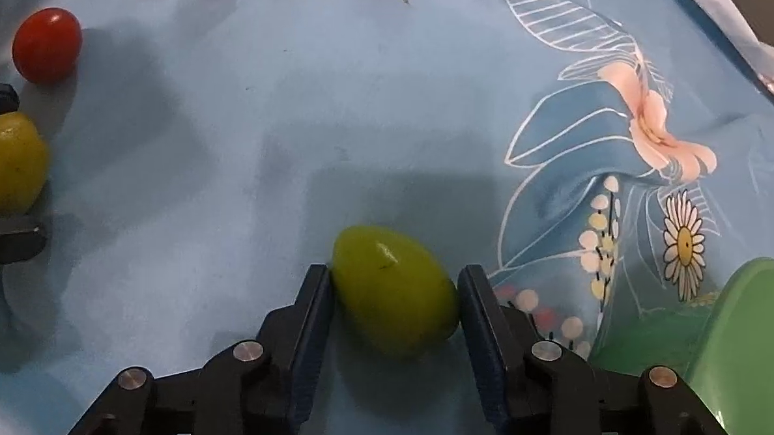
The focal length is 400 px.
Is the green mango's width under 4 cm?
Yes.

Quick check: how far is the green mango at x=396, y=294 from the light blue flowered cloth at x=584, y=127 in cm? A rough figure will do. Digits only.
12

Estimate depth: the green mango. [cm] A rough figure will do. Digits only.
10

